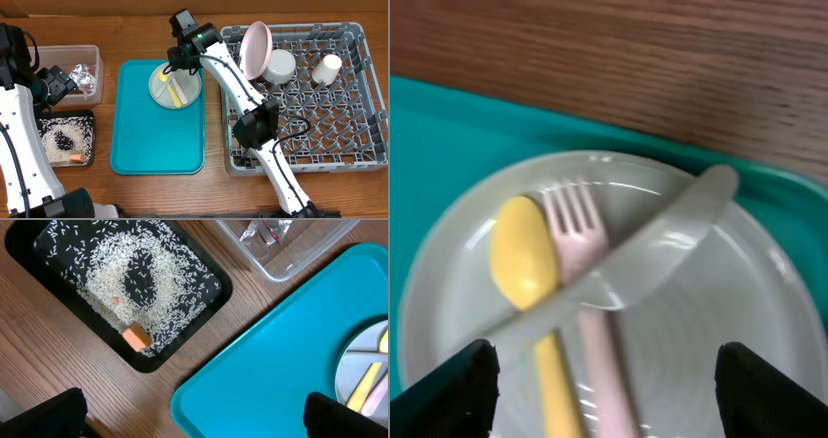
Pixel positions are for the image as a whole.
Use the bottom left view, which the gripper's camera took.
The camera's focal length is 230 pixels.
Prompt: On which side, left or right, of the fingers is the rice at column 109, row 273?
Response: Pretty sure it's left.

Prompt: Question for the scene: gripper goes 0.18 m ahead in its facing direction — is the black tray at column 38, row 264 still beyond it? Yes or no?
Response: yes

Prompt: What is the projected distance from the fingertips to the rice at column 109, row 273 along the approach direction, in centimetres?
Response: Roughly 26.6 cm.

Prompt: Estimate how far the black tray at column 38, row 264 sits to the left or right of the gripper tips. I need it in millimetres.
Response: That's 229 mm left.

